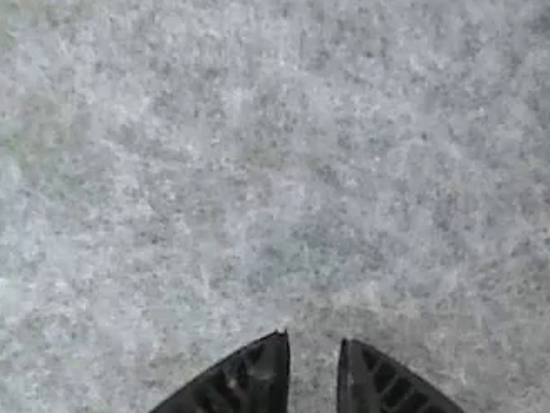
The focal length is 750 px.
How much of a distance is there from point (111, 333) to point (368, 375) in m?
0.049

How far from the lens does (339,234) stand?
14.0cm

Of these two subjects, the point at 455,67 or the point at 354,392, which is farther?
the point at 455,67

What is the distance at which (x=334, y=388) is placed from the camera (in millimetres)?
136

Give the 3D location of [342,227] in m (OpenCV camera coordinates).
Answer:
(0.013, 0.004, 0.140)

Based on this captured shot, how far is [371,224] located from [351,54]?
3.3 centimetres

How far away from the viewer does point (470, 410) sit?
5.32 inches

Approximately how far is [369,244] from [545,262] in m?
0.034

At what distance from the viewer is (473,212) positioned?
139 mm

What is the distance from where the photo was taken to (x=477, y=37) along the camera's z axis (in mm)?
144

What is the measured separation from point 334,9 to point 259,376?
0.072 metres

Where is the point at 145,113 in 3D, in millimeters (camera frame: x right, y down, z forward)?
(-24, -17, 144)

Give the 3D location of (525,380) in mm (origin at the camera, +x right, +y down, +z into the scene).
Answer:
(46, 32, 135)

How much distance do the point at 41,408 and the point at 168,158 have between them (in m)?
0.049

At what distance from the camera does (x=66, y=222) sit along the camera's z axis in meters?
0.142

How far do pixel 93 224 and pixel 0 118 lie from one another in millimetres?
25

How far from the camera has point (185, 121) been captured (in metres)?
0.144

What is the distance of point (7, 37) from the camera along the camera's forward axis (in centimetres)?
14.7

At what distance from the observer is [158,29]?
14.6cm
